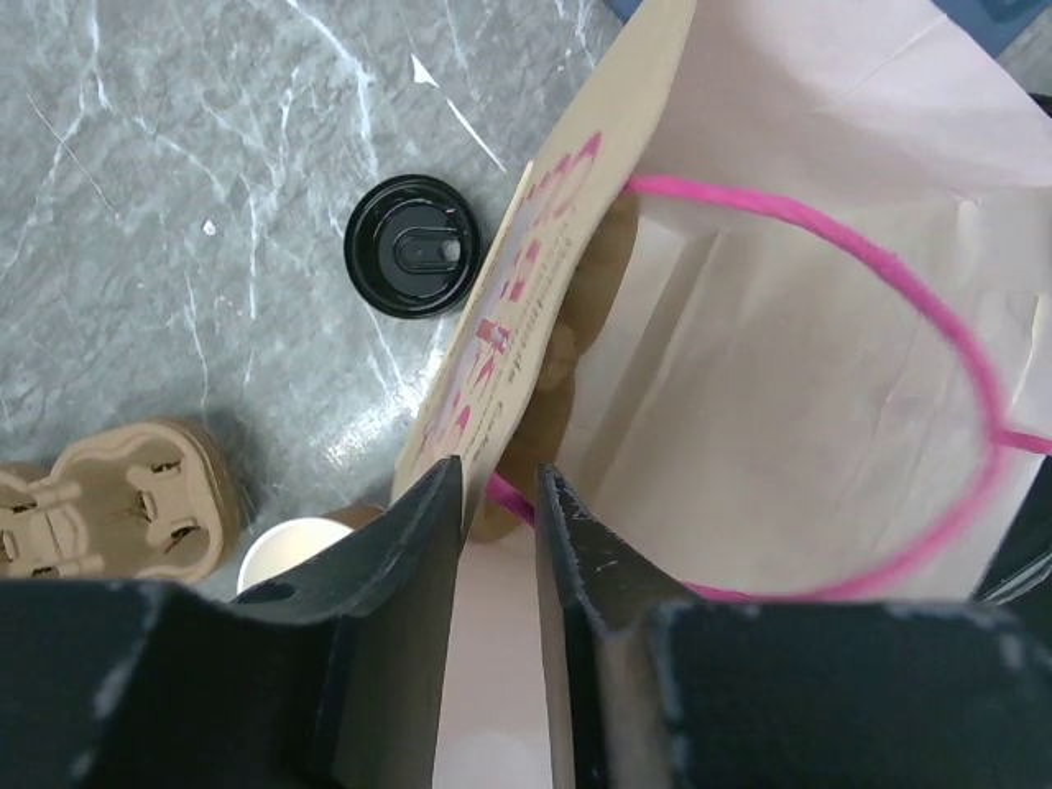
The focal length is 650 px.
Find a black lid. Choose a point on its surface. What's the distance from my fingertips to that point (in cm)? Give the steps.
Where the fingertips would meet: pixel (498, 475), depth ≈ 14.9 cm
Black lid: pixel (411, 242), depth ≈ 41.7 cm
Ahead = object depth − fingertip depth = 41.7 − 14.9 = 26.8 cm
Right of the fingertips ≈ -6.7 cm
Down from the fingertips ≈ -11.9 cm
Distance = √(ahead² + right² + down²) = √(26.8² + (-6.7)² + (-11.9)²) = 30.1 cm
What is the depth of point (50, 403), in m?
0.454
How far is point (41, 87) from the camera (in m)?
0.439
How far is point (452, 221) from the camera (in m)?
0.411
